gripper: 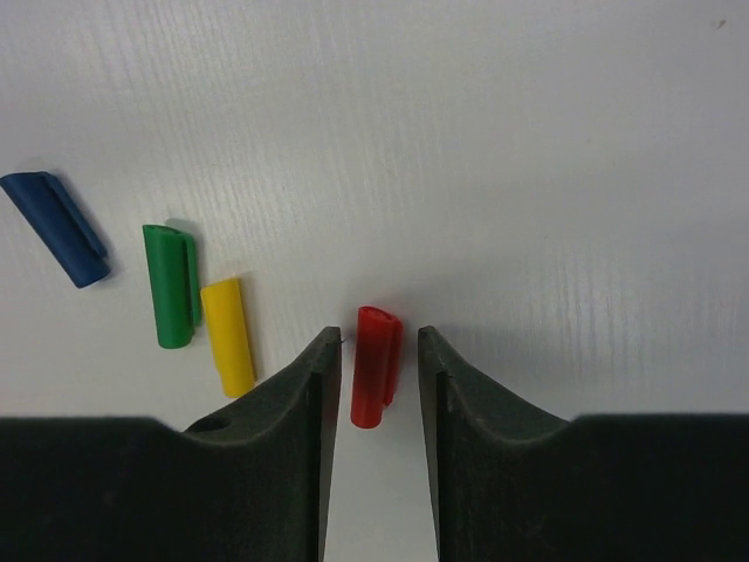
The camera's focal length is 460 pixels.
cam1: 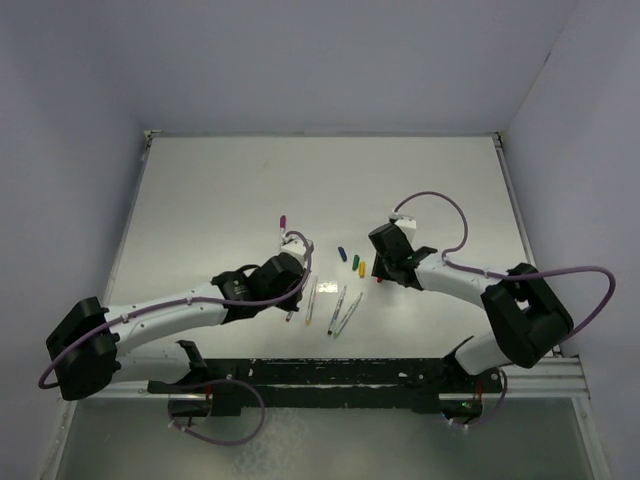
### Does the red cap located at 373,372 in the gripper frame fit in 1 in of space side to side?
Yes.

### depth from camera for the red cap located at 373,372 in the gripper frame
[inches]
I'd estimate 6.0 in.

